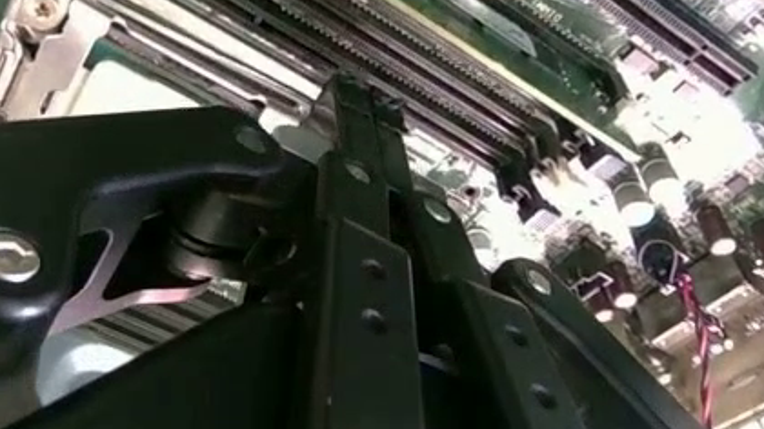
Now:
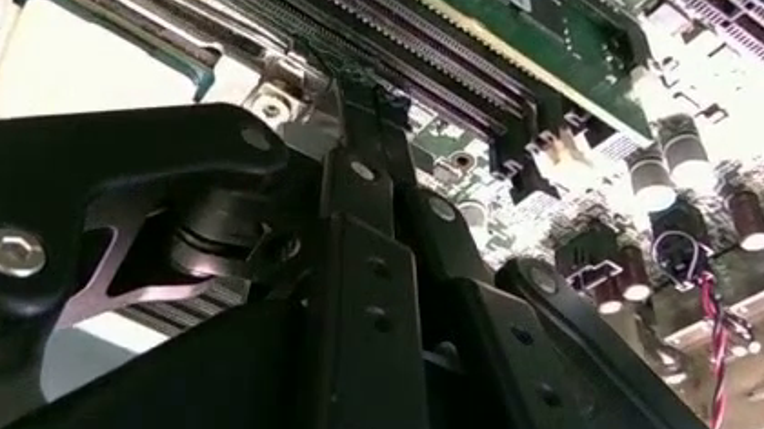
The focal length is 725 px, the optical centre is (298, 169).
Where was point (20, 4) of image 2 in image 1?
[89, 68]
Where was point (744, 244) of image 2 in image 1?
[714, 250]
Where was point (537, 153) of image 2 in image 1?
[539, 178]
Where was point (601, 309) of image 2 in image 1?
[596, 316]
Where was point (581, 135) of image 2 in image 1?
[575, 160]
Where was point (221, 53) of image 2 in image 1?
[263, 105]
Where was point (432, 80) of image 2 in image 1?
[445, 120]
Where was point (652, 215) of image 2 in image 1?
[633, 230]
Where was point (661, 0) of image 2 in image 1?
[632, 47]
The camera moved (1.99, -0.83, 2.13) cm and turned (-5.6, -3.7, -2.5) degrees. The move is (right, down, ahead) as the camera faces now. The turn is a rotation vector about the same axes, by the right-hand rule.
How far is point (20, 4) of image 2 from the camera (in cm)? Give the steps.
Match in image 1: (89, 68)
Lens distortion: small
With the camera's turn undone = (89, 68) rotated by (5.6, 3.7, 2.5) degrees = (142, -11)
Parallax in x = 142 − 20 = 122 px
Pixels from centre = 142 − 298 = -156 px
Depth = (focal length × move right − pixels from centre × move ahead) ÷ parallax = (725 × 1.99 − (-156) × 2.13) ÷ 122 = (1442.75 − (-332.28)) ÷ 122 = 1775.03 ÷ 122 = 14.5 cm
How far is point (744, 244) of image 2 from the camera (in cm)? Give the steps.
Match in image 1: (714, 250)
Lens distortion: small
With the camera's turn undone = (714, 250) rotated by (5.6, 3.7, 2.5) degrees = (773, 200)
Parallax in y = 200 − 244 = -44 px
Pixels from centre = 200 − 169 = 31 px
Depth = (focal length × move down − pixels from centre × move ahead) ÷ parallax = (725 × (-0.83) − 31 × 2.13) ÷ (-44) = (-601.75 − 66.03) ÷ (-44) = -667.78 ÷ (-44) = 15.2 cm
